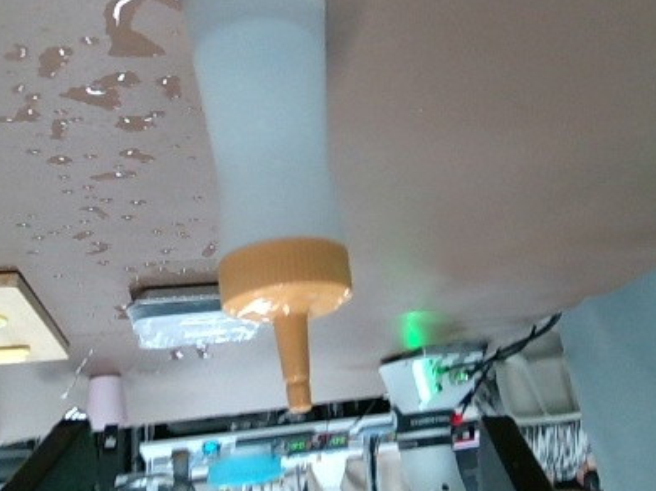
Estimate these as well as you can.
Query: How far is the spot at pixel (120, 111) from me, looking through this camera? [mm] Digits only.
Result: 397
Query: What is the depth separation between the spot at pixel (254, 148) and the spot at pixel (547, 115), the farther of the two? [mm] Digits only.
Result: 211
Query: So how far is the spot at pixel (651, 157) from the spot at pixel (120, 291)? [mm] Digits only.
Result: 561
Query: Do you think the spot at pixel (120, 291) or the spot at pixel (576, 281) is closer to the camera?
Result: spot at pixel (120, 291)
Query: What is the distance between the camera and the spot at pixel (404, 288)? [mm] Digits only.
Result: 891
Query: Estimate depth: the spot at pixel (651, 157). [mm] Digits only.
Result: 575
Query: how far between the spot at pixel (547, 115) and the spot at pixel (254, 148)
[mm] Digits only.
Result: 291
